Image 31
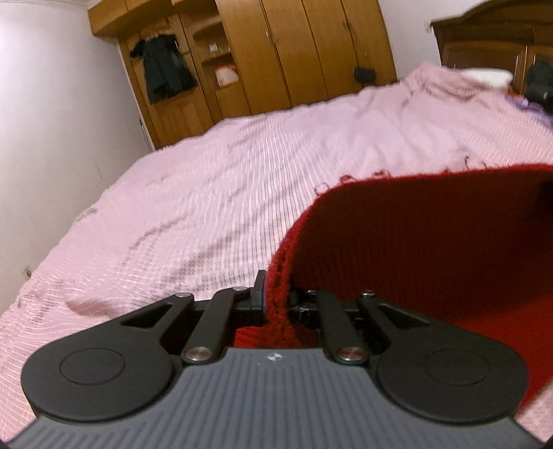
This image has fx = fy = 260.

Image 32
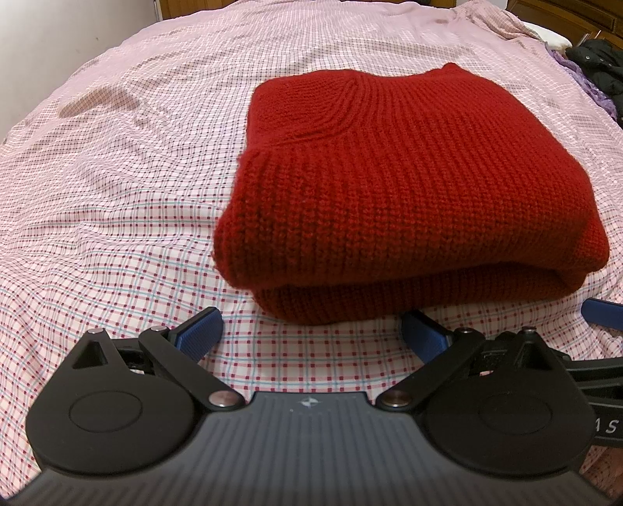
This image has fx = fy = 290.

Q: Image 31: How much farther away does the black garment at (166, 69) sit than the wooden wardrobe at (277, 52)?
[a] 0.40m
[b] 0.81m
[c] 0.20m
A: [a] 0.40m
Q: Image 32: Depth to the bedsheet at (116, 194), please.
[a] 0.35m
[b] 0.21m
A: [b] 0.21m
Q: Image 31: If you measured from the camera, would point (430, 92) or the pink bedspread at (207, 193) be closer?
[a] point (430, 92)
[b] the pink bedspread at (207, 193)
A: [b] the pink bedspread at (207, 193)
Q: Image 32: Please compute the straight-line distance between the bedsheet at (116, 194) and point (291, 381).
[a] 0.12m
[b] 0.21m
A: [b] 0.21m
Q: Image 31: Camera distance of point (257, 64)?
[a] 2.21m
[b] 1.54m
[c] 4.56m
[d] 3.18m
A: [a] 2.21m
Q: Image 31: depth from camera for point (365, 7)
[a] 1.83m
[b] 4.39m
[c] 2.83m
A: [a] 1.83m
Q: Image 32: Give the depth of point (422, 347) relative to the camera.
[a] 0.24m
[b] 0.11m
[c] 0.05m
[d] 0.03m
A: [b] 0.11m
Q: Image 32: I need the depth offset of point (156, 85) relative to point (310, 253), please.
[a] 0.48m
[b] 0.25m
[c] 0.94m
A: [b] 0.25m
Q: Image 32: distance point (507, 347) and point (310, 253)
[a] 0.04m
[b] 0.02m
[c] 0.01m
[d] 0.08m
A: [d] 0.08m
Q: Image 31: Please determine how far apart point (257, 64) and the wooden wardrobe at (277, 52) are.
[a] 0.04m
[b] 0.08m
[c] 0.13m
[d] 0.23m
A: [d] 0.23m
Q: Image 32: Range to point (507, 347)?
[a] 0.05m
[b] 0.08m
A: [b] 0.08m
